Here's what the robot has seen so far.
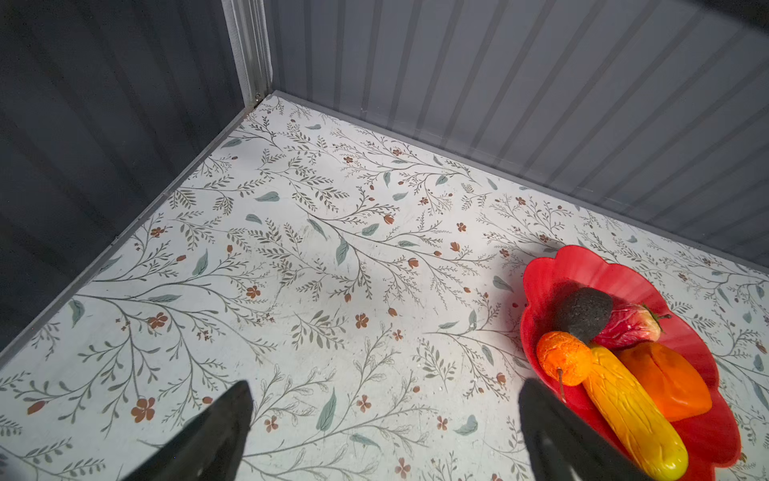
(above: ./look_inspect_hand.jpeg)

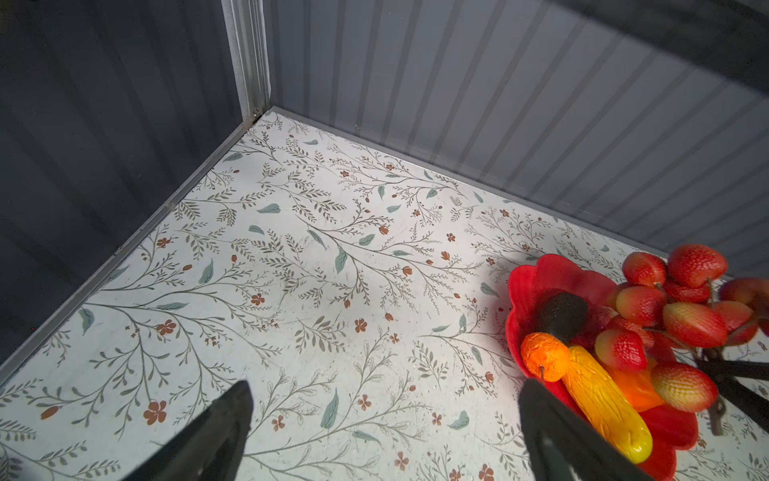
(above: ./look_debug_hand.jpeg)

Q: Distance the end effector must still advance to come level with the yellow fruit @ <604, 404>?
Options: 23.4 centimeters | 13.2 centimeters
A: 13.2 centimeters
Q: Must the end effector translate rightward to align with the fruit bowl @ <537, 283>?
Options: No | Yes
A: Yes
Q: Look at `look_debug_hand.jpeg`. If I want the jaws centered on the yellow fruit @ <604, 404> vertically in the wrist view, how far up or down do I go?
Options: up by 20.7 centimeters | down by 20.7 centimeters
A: down by 20.7 centimeters
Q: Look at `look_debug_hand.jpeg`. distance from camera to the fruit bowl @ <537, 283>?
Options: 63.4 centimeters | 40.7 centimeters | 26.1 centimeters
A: 40.7 centimeters
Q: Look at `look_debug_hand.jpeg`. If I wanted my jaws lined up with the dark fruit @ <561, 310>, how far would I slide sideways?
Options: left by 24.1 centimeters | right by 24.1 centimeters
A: right by 24.1 centimeters
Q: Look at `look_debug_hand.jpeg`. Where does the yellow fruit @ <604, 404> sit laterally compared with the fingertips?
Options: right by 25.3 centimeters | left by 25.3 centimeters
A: right by 25.3 centimeters
